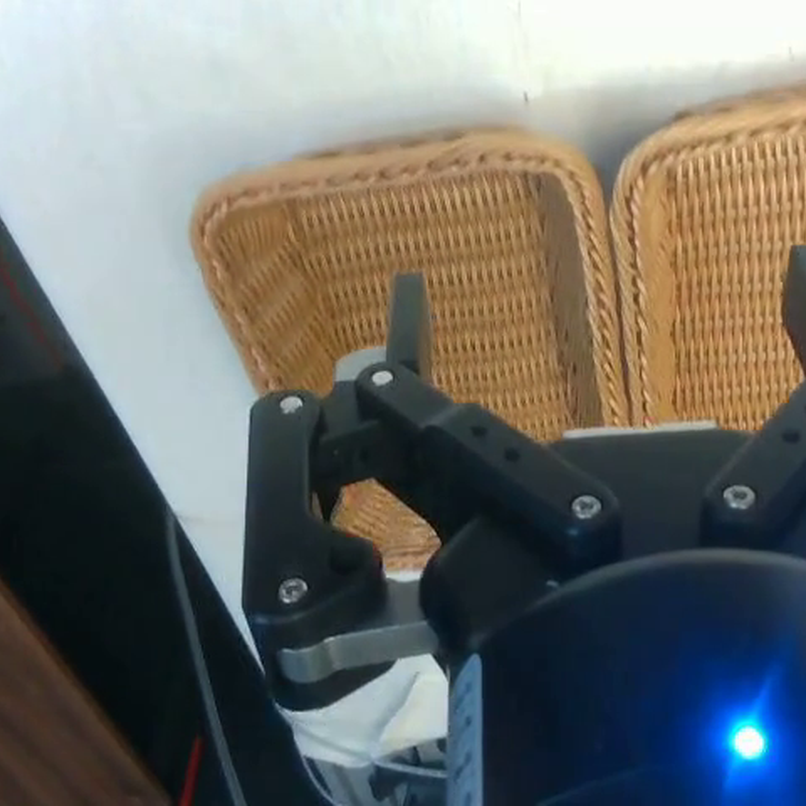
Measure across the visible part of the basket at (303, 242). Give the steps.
Physical size ≈ 19.7 cm
Edges: (226, 325), (612, 270)
Size in the image = √((612 − 226)² + (325 − 270)²) = 390 px
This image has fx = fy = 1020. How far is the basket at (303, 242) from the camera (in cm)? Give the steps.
Distance from the camera = focal length × physical size / size in the image = 1020 × 19.7 / 390 = 51.5 cm
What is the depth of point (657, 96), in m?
0.499
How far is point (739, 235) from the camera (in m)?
0.540
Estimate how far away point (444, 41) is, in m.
0.482
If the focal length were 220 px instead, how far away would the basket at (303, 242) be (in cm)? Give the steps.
Distance from the camera = focal length × physical size / size in the image = 220 × 19.7 / 390 = 11.1 cm
